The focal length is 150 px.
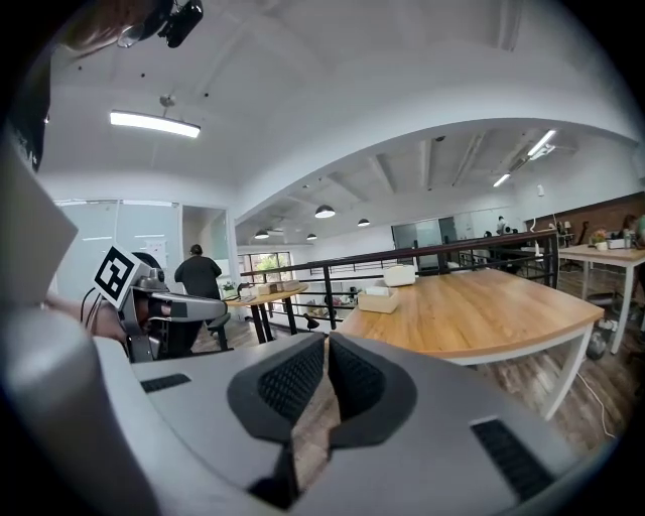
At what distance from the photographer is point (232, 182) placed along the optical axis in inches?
114.63

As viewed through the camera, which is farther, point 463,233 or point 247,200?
point 463,233

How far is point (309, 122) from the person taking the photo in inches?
72.58

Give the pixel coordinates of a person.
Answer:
(199,275)

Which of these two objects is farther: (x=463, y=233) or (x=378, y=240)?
(x=378, y=240)

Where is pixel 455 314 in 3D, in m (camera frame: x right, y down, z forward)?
(0.490, 0.212, 0.449)

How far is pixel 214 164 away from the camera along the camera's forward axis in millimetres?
2574

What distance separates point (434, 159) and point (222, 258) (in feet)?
20.543

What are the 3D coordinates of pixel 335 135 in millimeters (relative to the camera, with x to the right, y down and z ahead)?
(139, -1569, 1637)

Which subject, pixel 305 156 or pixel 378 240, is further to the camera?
pixel 378 240

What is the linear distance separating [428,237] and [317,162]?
6150 mm

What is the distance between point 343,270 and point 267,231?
421.5cm

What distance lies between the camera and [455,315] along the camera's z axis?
44.1 cm

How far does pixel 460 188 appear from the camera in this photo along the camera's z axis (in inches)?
179.85

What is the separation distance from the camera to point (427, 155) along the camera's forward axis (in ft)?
10.635

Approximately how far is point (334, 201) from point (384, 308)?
617.4cm

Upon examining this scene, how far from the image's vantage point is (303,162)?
1.914 meters

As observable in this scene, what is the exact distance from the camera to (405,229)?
6.387 meters
